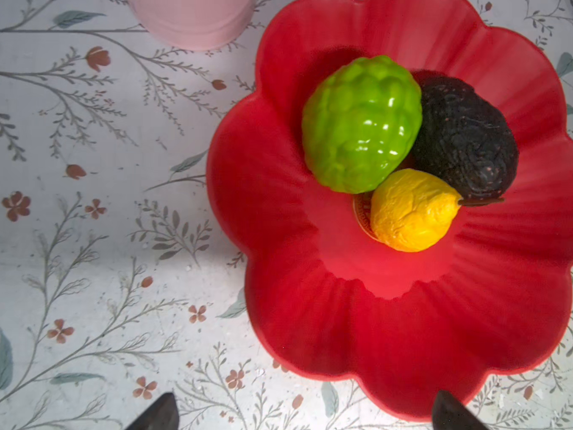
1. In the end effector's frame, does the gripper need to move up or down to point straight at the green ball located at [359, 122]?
up
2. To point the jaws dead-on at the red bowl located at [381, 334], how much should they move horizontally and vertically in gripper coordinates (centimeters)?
right 5.6 and down 5.3
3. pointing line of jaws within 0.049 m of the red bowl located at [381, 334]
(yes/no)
No.
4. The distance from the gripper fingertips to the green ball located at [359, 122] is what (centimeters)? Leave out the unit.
12.7
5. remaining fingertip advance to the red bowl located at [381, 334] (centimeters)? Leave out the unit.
9.0
